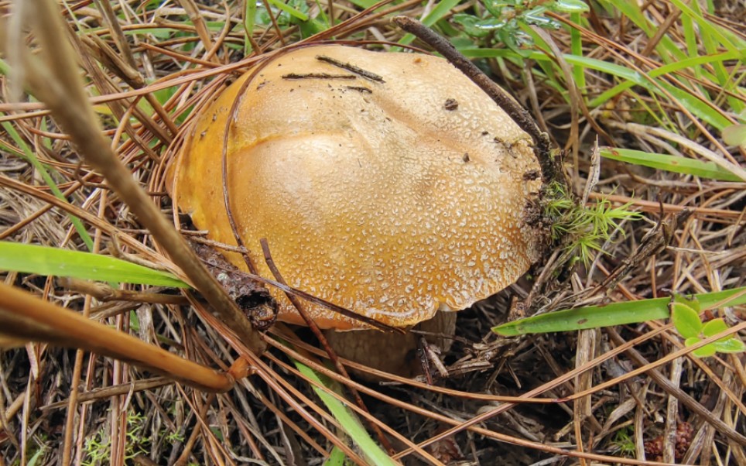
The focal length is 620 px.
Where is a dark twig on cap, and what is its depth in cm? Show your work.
Location: (487, 89)
Endpoints: (395, 16), (556, 166)
Apparent size = sqrt((556 - 395)^2 + (166 - 16)^2) = 220 px
Real size: about 6.4 cm
Depth = focal length * real size / apparent size = 620 * 6.4 / 220 = 18.0 cm
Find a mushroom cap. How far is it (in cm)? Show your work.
Location: (366, 184)
Endpoints: (189, 141), (536, 234)
Apparent size = sqrt((536 - 189)^2 + (234 - 141)^2) = 359 px
Real size: about 9.4 cm
Depth = focal length * real size / apparent size = 620 * 9.4 / 359 = 16.2 cm
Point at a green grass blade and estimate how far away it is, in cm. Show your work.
Location: (647, 84)
Endpoints: (565, 55), (730, 123)
Apparent size = sqrt((730 - 565)^2 + (123 - 55)^2) = 178 px
Real size: about 6.2 cm
Depth = focal length * real size / apparent size = 620 * 6.2 / 178 = 21.6 cm
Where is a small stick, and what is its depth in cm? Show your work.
Location: (321, 340)
Endpoints: (259, 241), (391, 450)
Apparent size = sqrt((391 - 259)^2 + (450 - 241)^2) = 247 px
Real size: about 6.3 cm
Depth = focal length * real size / apparent size = 620 * 6.3 / 247 = 15.8 cm
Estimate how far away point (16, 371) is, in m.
0.19
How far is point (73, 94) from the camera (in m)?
0.09
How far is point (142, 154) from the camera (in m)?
0.21
